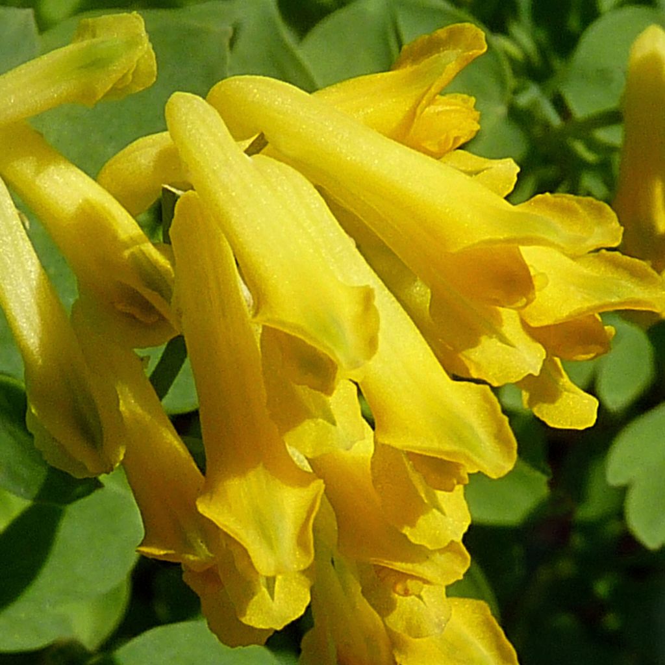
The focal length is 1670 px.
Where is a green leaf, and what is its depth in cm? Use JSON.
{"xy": [625, 366], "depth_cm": 9.8}
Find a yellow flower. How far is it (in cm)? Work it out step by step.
Location: (274, 242)
Edge pixels: (172, 96), (360, 367)
Size in the image = √((360 − 172)² + (367 − 96)²) = 330 px
Actual size ≈ 1.2 cm
Depth = focal length × actual size ÷ size in the image = 1670 × 1.2 ÷ 330 = 6.1 cm
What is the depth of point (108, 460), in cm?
6.1
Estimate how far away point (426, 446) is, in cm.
5.7
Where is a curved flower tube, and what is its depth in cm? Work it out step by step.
Location: (238, 408)
Edge pixels: (185, 195), (280, 573)
Size in the image = √((280 − 185)² + (573 − 195)²) = 390 px
Actual size ≈ 1.4 cm
Depth = focal length × actual size ÷ size in the image = 1670 × 1.4 ÷ 390 = 6.0 cm
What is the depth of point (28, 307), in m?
0.062
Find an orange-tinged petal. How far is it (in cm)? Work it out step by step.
Location: (397, 179)
Edge pixels: (208, 96), (617, 239)
Size in the image = √((617 − 208)² + (239 − 96)²) = 433 px
Actual size ≈ 1.6 cm
Depth = focal length × actual size ÷ size in the image = 1670 × 1.6 ÷ 433 = 6.2 cm
